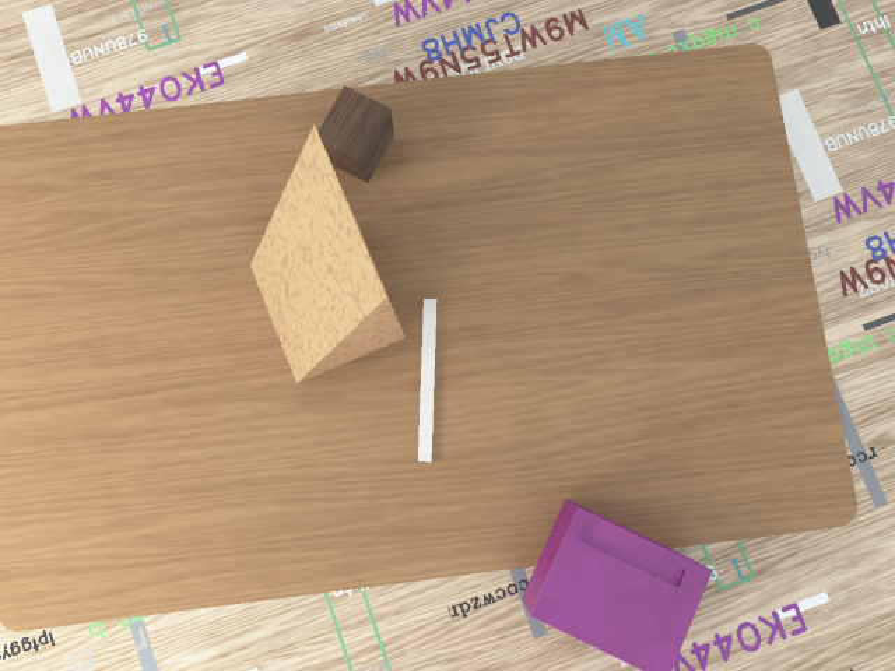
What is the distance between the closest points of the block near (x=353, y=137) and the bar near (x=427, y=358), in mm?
approx. 106 mm

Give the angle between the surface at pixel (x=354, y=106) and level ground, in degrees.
approx. 0°

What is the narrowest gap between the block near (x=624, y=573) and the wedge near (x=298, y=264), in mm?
approx. 175 mm

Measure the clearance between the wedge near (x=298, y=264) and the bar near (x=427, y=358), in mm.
approx. 13 mm

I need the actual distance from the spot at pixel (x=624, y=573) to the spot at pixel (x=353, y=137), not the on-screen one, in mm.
approx. 368 mm

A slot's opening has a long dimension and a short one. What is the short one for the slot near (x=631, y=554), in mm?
approx. 13 mm

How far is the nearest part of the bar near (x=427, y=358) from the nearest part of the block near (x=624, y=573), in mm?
approx. 105 mm

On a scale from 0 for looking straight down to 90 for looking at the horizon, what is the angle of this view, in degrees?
approx. 7°

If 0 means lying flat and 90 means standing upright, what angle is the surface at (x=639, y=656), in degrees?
approx. 0°

